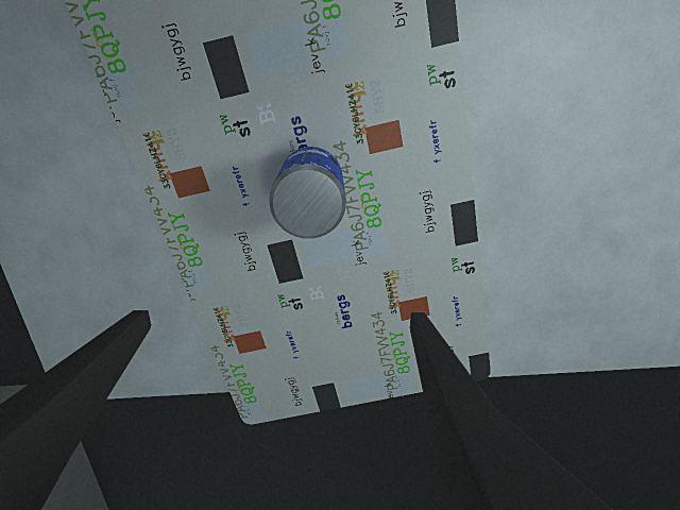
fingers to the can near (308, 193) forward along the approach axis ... 26 centimeters
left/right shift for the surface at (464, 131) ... right: 16 centimeters
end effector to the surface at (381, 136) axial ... 38 centimeters
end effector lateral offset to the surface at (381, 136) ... right: 7 centimeters
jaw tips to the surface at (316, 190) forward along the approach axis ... 26 centimeters
